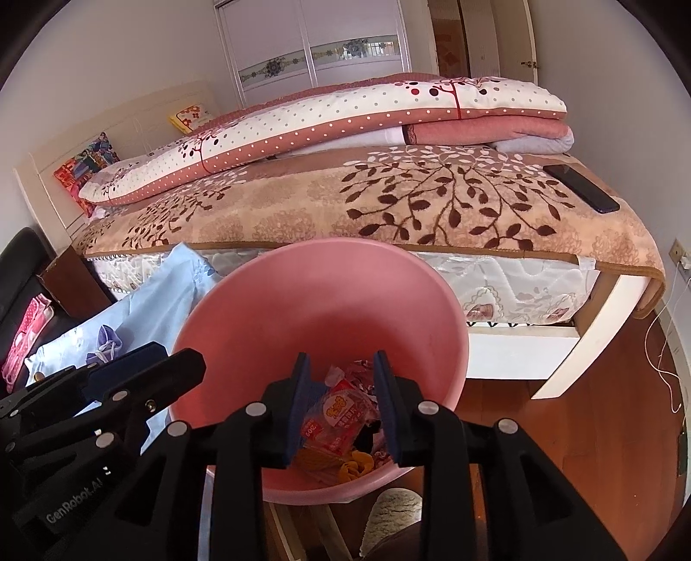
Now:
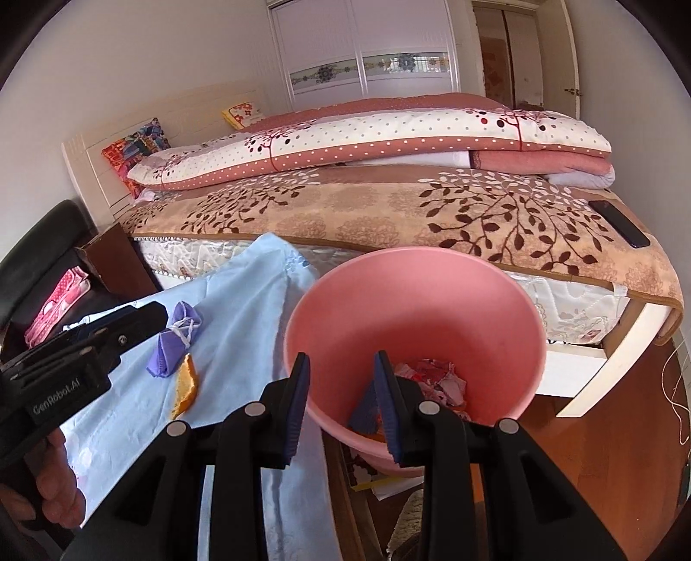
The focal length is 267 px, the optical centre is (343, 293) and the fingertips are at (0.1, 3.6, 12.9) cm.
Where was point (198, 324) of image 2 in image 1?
[118, 347]
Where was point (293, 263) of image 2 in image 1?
[200, 273]
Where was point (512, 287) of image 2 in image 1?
[425, 273]
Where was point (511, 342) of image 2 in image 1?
[432, 334]
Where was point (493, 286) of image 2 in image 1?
[405, 274]
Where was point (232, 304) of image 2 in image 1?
[148, 322]
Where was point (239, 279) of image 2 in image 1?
[154, 296]
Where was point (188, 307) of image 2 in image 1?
[109, 330]
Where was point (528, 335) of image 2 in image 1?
[447, 325]
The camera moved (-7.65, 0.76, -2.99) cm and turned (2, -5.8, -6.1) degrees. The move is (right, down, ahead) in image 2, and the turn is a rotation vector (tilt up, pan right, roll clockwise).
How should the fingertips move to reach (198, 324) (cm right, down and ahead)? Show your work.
Same point in image 1: (118, 347)
Lens distortion: too large to triangulate
Depth by eye ≈ 28.4 cm
Right of the camera ≈ -17.4 cm
Down from the camera ≈ 3.8 cm
Offset = (right, down, depth) − fingertips = (-17.4, 3.8, 28.4) − (0.1, 3.6, 12.9) = (-17.5, 0.2, 15.5) cm
If I closed now, would that point be between the fingertips? no
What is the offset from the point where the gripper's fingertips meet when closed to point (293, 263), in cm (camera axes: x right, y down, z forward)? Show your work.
Same point in image 1: (200, 273)
Lens distortion: too large to triangulate
Depth by eye ≈ 33.9 cm
Right of the camera ≈ -6.5 cm
Down from the camera ≈ -3.8 cm
Offset = (right, down, depth) − fingertips = (-6.5, -3.8, 33.9) − (0.1, 3.6, 12.9) = (-6.6, -7.4, 21.0) cm
If I closed now, would that point be between the fingertips? no
